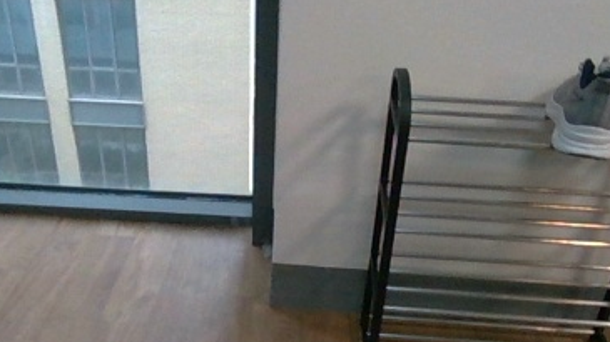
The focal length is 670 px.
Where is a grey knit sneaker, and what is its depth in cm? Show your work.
Pixel: (580, 107)
Edge pixels: (575, 155), (589, 59)
Apparent size = sqrt((589 - 575)^2 + (155 - 59)^2) = 97 px
Real size: about 13.9 cm
Distance = focal length * real size / apparent size = 670 * 13.9 / 97 = 96.0 cm
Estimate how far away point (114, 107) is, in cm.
170.7
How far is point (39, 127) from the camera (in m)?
1.76
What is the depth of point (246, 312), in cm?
131.3
